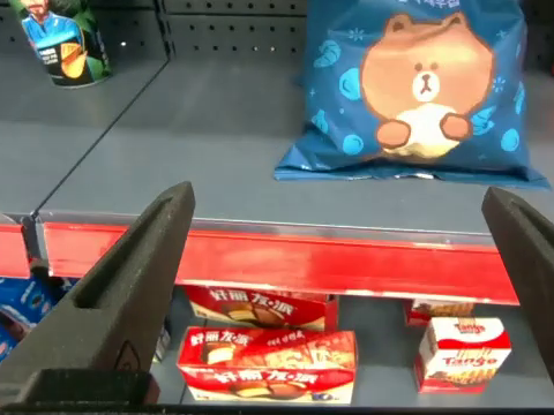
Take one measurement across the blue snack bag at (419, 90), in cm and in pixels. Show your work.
True size ≈ 16.0 cm
Edges: (304, 87), (524, 94)
Size in pixels = √((524 - 304)² + (94 - 87)²) = 220 px
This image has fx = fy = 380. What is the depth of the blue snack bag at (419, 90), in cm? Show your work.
Depth = focal length × true size / size in pixels = 380 × 16.0 / 220 = 27.6 cm
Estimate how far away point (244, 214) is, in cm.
26.8
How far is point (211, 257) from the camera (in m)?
0.267
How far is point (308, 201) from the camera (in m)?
0.280
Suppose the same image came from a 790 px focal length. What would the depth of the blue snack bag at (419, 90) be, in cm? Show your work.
Depth = focal length × true size / size in pixels = 790 × 16.0 / 220 = 57.5 cm
